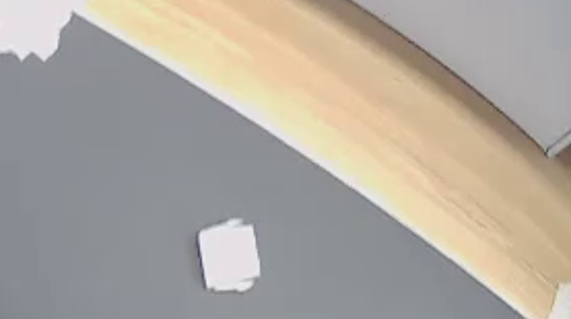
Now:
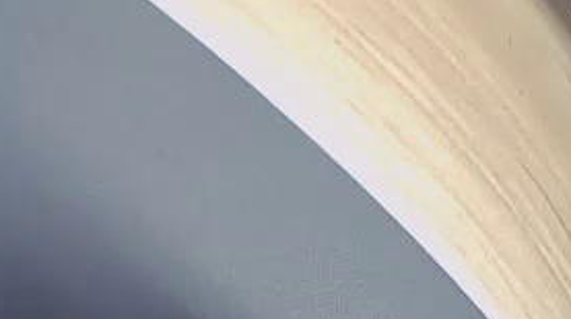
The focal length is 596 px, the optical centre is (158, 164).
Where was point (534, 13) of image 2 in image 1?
[373, 54]
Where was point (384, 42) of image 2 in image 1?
[287, 84]
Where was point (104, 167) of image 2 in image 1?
[186, 139]
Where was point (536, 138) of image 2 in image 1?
[373, 110]
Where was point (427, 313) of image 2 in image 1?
[321, 183]
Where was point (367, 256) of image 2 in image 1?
[288, 161]
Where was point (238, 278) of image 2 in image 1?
[238, 172]
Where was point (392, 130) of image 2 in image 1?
[292, 116]
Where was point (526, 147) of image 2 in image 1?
[366, 114]
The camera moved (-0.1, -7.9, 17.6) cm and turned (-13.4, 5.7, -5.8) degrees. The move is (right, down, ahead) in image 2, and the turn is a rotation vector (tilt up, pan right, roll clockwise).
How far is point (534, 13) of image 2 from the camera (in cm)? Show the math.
Same point in image 1: (373, 54)
Lens distortion: too large to triangulate
Estimated depth: about 11.2 cm
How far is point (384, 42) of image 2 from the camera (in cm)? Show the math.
Same point in image 1: (287, 84)
Lens distortion: too large to triangulate
Estimated depth: about 10.7 cm
